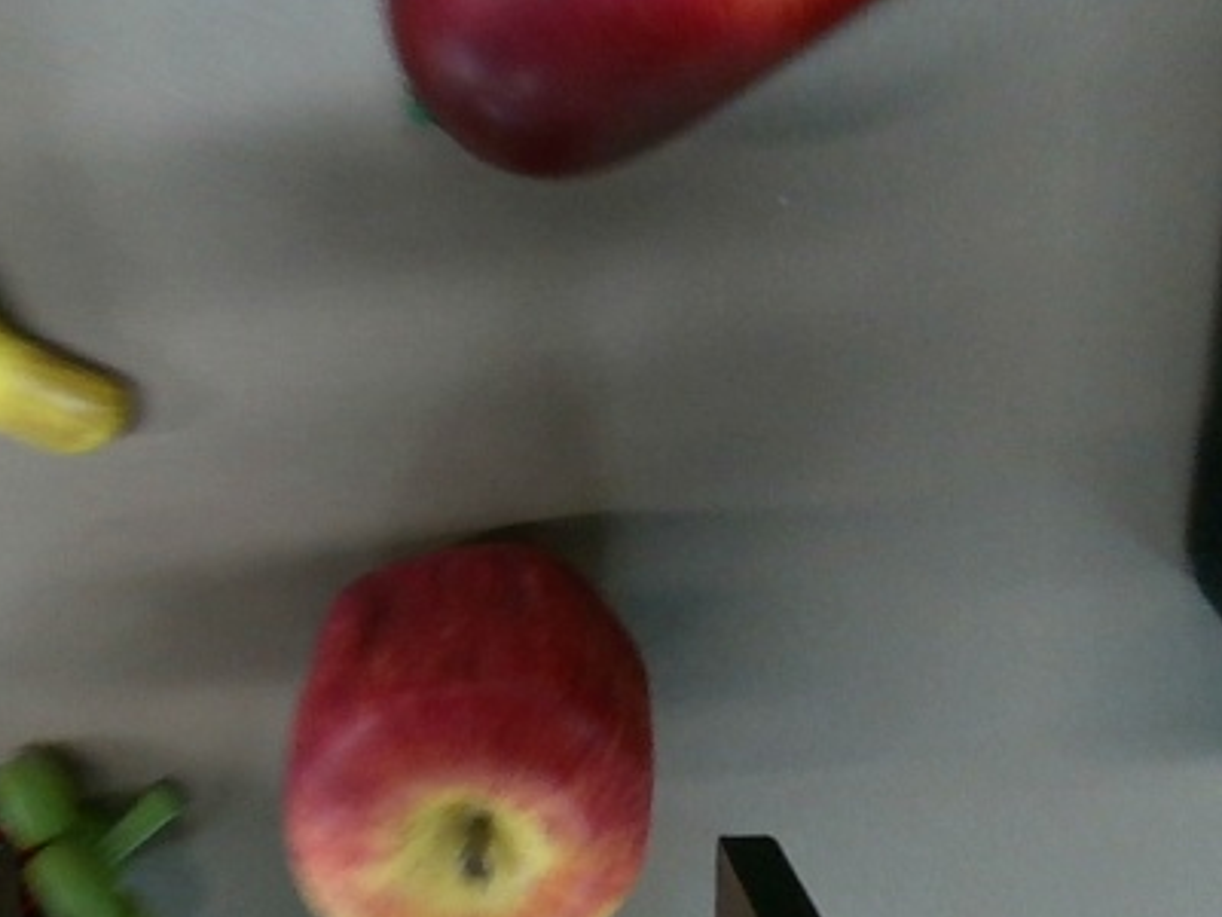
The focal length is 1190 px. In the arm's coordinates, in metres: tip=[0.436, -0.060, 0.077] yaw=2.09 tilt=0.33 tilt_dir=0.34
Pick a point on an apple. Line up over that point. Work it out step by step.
Apple: pixel (471, 735)
Where the gripper would land: (396, 725)
Error right in the image ≈ 0.013 m
Error up in the image ≈ 0.000 m
Image right, in the arm's axes = (cos(yaw), sin(yaw)) = (cos(2.09), sin(2.09)) = (-0.496, 0.868)
Image up, in the arm's axes = (-sin(yaw), cos(yaw)) = (-0.868, -0.496)
Move = error right * image right + error up * image up = 0.013 * (-0.496, 0.868) + 0.000 * (-0.868, -0.496) = (-0.006, 0.011) m
Target = tip + move = (0.436, -0.060) + (-0.006, 0.011) = (0.430, -0.049) m
Length of the move = sqrt((-0.006)^2 + 0.011^2) = 0.013 m
Lined up to begin with (within 0.02 m)? 0.013 < 0.02, so yes
